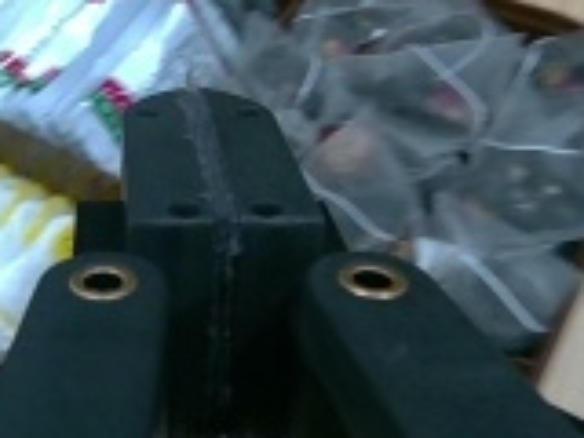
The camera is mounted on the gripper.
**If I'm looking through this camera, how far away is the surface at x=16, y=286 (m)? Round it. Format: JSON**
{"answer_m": 0.25}

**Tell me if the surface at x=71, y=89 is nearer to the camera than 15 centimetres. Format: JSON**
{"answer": false}

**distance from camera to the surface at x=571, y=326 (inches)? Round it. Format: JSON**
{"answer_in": 11}

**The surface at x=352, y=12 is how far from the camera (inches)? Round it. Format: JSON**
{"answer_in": 11}

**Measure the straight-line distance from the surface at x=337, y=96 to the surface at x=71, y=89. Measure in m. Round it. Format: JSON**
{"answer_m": 0.09}

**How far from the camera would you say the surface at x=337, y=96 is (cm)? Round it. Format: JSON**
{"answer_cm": 27}

